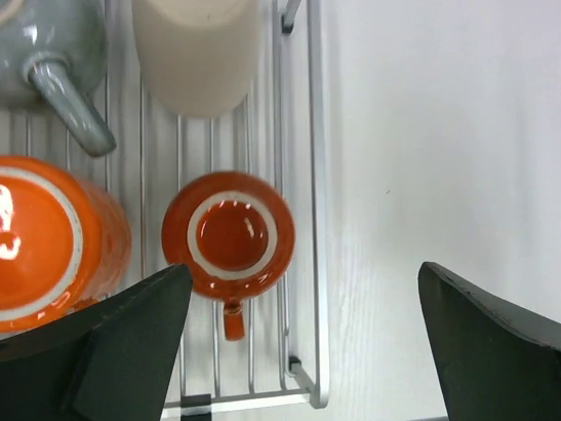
the point at (410, 155) range from camera	375 millimetres
more distant of the point at (85, 338) / the point at (373, 99)	the point at (373, 99)
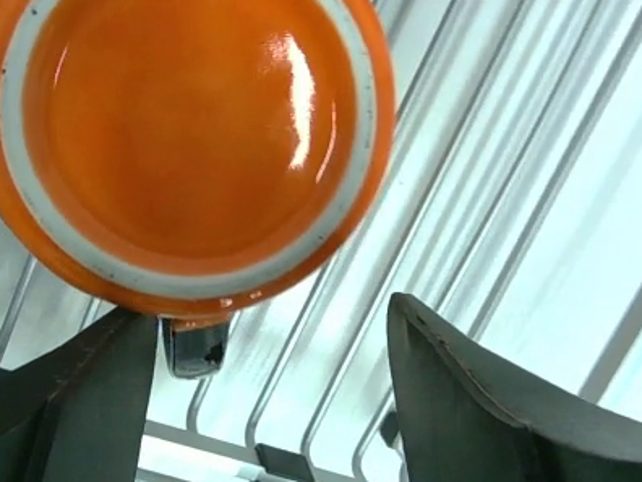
the point at (171, 135) range from camera	120 millimetres
more distant of the point at (243, 471) / the point at (239, 189)	the point at (243, 471)
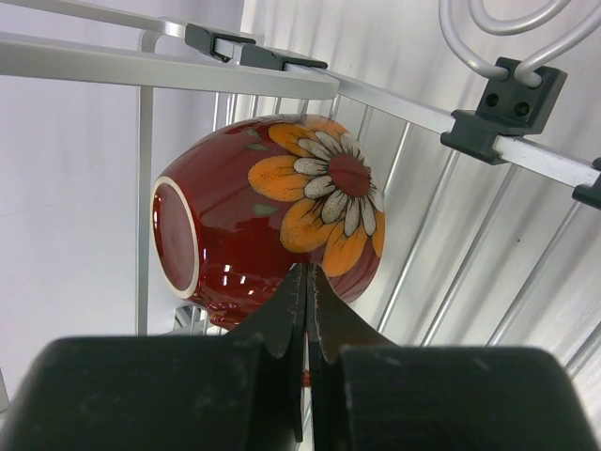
the point at (354, 256) range from camera	162 millimetres
more distant of the point at (458, 287) / the point at (362, 87)	the point at (458, 287)
